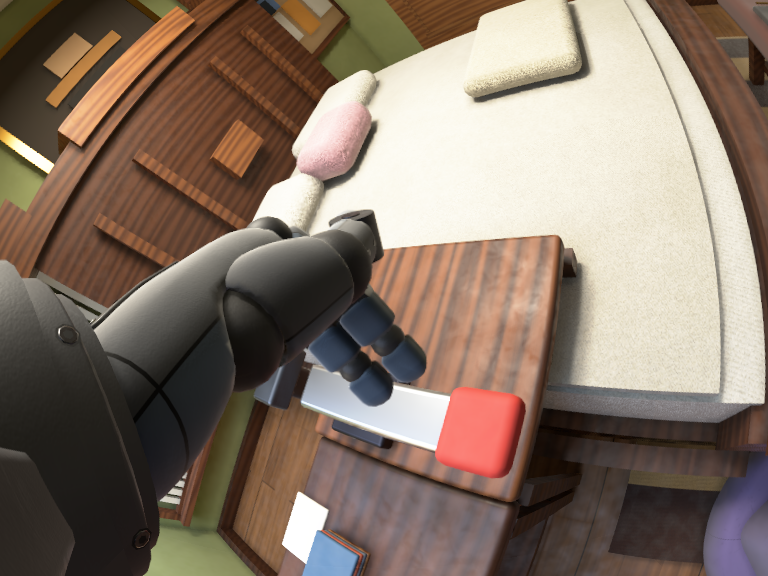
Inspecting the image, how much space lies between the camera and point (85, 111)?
0.921 metres

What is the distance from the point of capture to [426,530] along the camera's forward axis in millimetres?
479

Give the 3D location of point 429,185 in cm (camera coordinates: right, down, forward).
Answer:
(13.3, -29.9, 100.8)

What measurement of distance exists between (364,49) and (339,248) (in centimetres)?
341.2

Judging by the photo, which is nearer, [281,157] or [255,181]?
[255,181]

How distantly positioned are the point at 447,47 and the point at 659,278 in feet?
4.729

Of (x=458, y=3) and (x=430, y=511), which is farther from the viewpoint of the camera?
(x=458, y=3)

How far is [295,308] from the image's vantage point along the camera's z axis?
76 millimetres

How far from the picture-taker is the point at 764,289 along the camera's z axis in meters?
0.386

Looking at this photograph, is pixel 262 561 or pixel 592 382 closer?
pixel 592 382

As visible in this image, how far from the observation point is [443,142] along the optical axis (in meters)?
1.064

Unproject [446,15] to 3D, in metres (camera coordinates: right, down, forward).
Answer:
(0.490, -2.134, 2.197)

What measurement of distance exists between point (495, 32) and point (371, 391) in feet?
4.611

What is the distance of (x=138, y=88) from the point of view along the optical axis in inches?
43.30

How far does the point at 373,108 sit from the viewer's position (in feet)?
4.960

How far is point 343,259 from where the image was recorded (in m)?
0.095

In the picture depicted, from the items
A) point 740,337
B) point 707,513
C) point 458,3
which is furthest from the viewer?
point 458,3

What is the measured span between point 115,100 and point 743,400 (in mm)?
2025

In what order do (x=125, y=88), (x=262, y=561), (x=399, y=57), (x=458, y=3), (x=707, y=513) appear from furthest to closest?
(x=399, y=57), (x=458, y=3), (x=262, y=561), (x=125, y=88), (x=707, y=513)

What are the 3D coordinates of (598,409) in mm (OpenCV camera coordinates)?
(476, 269, 661)

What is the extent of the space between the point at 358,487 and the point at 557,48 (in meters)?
1.236

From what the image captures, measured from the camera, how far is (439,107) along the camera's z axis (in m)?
1.178

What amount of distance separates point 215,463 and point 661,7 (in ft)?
9.923
